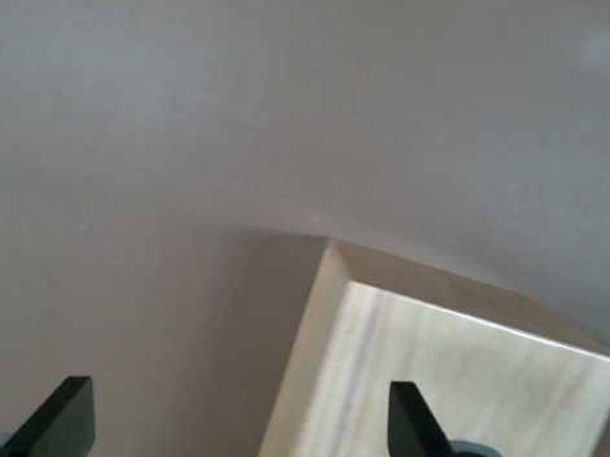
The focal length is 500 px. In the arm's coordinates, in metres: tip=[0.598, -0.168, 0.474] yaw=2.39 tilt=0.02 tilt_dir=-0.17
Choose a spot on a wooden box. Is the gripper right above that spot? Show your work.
Wooden box: pixel (512, 379)
Going straight down, the gripper lands at: (273, 230)
Offset right in the picture ≈ 0.214 m
Offset up in the picture ≈ -0.111 m
Picture right, in the arm's axes = (cos(yaw), sin(yaw)) = (cos(2.39), sin(2.39)) = (-0.731, 0.683)
Picture up, in the arm's axes = (-sin(yaw), cos(yaw)) = (-0.683, -0.731)
Move = offset right × picture right + offset up × picture up = 0.214 × (-0.731, 0.683) + (-0.111) × (-0.683, -0.731) = (-0.081, 0.227) m
New position = tip + move = (0.598, -0.168) + (-0.081, 0.227) = (0.517, 0.059) m
Length of the move = √((-0.081)² + 0.227²) = 0.241 m
Lined up (within 0.02 m)? 0.241 ≥ 0.02, so no
